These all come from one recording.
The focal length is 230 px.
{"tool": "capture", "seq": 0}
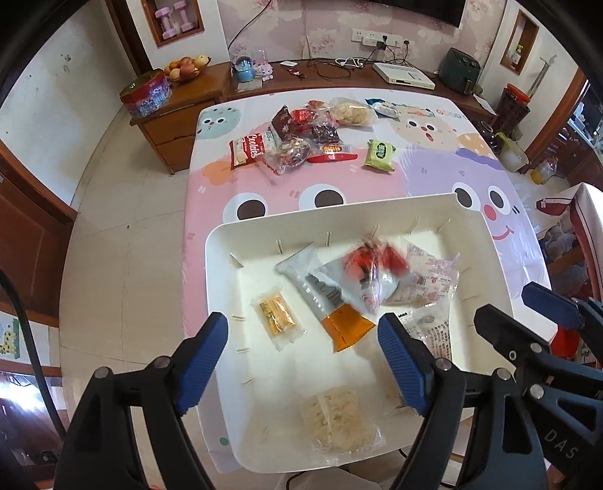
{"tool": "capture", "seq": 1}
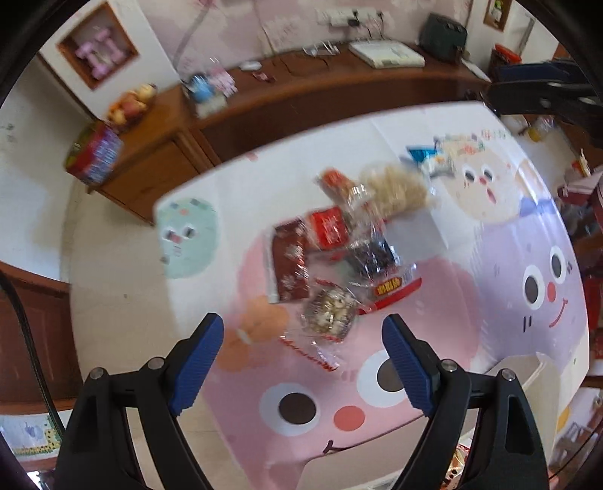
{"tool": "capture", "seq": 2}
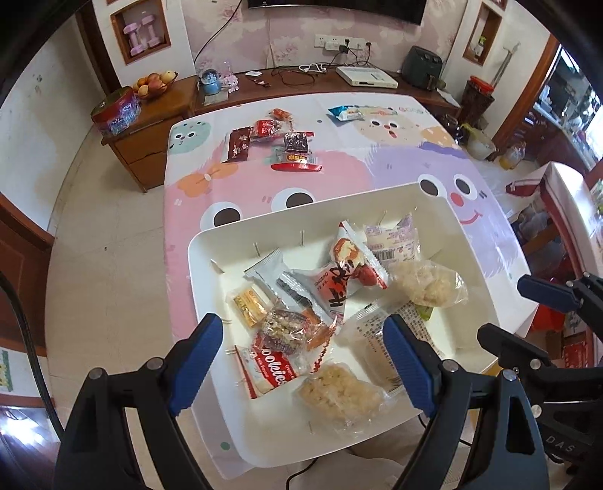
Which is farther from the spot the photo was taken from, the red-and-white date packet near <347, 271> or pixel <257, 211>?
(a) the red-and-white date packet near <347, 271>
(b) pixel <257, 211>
(b)
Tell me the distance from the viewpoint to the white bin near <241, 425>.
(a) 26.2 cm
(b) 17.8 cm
(b)
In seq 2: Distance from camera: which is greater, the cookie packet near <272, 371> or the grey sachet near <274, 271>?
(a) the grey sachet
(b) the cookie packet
(a)
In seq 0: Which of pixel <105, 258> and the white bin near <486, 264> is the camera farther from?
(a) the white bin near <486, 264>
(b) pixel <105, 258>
(b)
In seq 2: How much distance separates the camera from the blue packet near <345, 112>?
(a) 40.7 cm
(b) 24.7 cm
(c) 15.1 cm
(a)
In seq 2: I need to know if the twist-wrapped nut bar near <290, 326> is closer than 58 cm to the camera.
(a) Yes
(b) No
(a)
